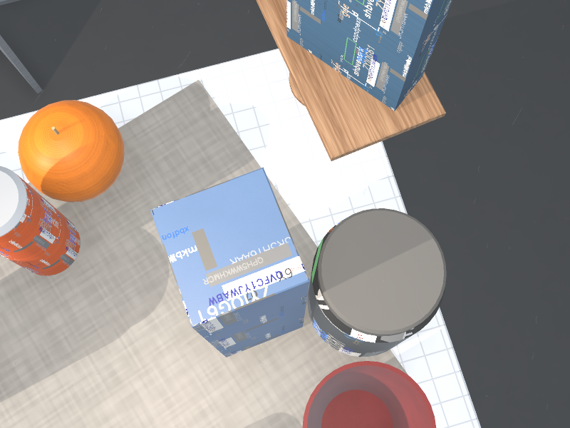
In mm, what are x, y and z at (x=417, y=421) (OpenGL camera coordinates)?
(94, -147, -494)

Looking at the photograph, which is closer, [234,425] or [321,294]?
[321,294]

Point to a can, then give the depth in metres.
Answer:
[34,229], 0.493 metres

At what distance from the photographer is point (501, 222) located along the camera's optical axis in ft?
5.081

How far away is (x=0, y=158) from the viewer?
24.43 inches

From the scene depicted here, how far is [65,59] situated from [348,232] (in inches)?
54.89

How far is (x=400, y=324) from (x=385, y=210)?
7.4 cm

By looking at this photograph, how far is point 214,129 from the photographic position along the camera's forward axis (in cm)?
62.5

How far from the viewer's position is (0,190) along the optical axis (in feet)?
1.539

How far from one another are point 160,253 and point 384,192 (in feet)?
0.658

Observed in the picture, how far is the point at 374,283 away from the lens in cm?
44.1

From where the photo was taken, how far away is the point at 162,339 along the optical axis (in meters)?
0.574

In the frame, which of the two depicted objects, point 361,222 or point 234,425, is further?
point 234,425

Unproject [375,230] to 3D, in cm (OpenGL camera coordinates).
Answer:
(5.9, -1.1, -45.1)

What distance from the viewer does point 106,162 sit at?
1.825ft

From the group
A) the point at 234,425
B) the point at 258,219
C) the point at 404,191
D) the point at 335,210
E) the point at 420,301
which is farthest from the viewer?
the point at 404,191

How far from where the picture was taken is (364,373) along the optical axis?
502 mm

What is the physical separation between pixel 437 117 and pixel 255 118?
0.180 metres
